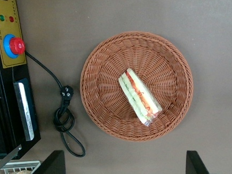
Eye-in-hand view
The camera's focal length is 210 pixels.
| the basket at [101, 58] observed depth | 544 millimetres |
| the basket at [101, 58] real width | 292 millimetres |
